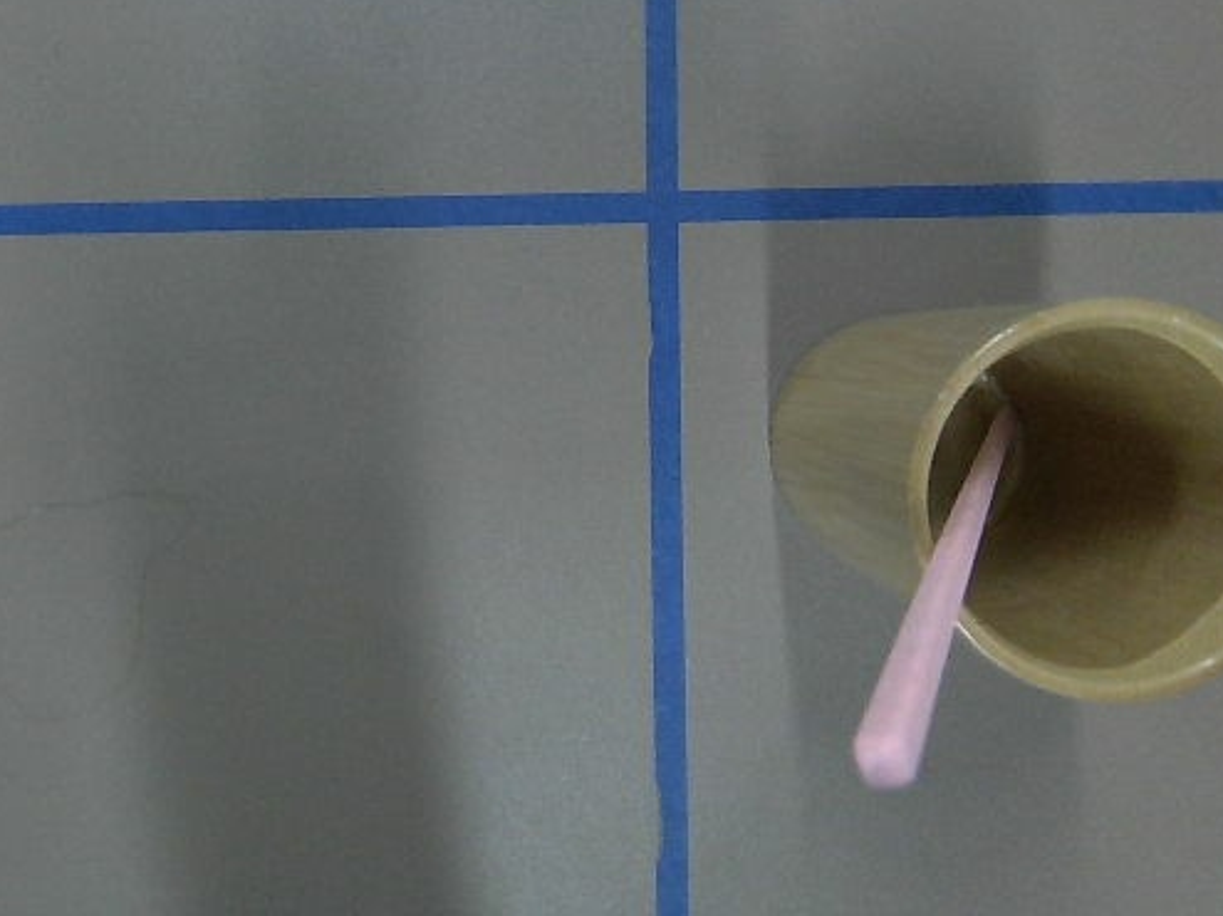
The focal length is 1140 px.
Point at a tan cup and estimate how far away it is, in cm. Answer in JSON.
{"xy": [1115, 570], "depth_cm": 27.2}
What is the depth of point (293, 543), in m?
0.36
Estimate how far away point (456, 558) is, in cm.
35.8
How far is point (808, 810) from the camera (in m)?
0.35
